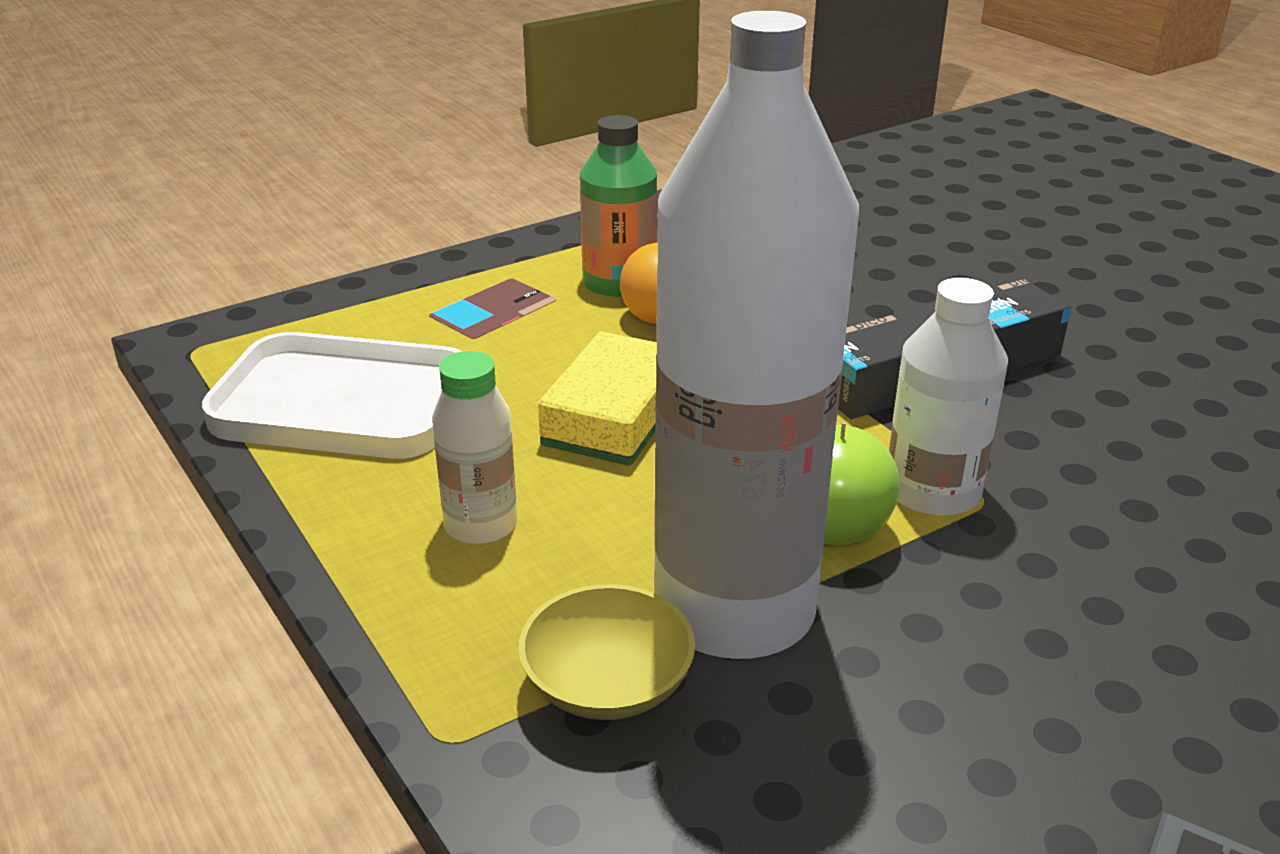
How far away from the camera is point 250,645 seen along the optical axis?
5.179ft

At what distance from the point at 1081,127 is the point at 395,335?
778 millimetres

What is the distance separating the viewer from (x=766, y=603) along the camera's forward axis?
0.613 meters

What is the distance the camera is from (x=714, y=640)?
628mm

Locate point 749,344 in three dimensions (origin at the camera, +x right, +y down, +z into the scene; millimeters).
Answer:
(47, -36, 529)

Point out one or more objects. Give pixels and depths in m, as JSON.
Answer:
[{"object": "tray", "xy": [330, 395], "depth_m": 0.837}, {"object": "bowl", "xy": [606, 650], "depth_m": 0.631}]

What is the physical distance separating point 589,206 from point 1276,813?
60.4cm

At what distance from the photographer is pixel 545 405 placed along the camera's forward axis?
773 mm

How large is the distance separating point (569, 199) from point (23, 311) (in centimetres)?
113.8

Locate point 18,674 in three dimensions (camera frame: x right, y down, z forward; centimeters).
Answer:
(-77.6, 30.9, 153.5)

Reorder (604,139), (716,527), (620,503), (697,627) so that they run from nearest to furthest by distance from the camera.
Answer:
(716,527) → (697,627) → (620,503) → (604,139)

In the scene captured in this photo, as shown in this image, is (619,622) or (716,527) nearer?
(716,527)

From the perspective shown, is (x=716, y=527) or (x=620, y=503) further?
(x=620, y=503)

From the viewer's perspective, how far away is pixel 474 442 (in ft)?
2.200

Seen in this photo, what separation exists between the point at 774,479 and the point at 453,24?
3.656 metres

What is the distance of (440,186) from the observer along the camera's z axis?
111.29 inches

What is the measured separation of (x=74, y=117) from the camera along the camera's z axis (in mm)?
3205

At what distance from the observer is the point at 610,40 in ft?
9.873
